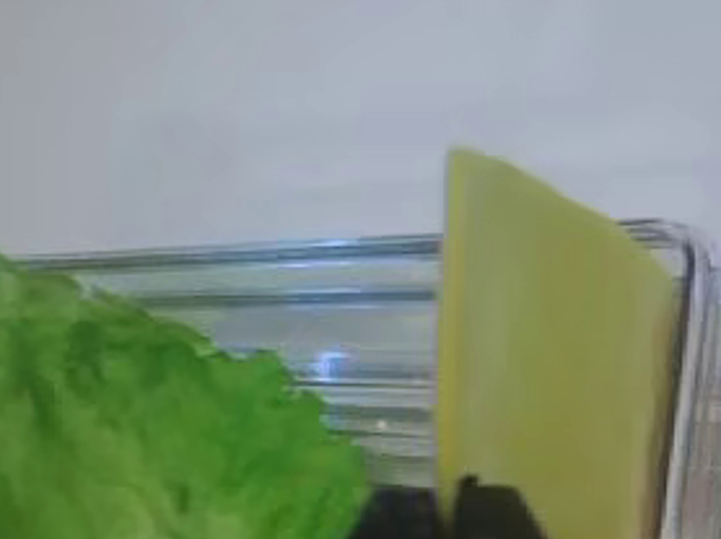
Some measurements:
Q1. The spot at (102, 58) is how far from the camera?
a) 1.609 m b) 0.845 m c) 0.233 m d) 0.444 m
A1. d

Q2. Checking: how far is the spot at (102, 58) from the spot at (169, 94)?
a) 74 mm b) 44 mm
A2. b

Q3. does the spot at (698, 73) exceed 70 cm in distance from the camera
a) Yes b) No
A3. b

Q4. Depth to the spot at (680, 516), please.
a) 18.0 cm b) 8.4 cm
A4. a

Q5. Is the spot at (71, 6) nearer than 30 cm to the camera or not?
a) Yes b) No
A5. b

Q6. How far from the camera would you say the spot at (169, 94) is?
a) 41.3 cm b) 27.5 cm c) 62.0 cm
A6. a

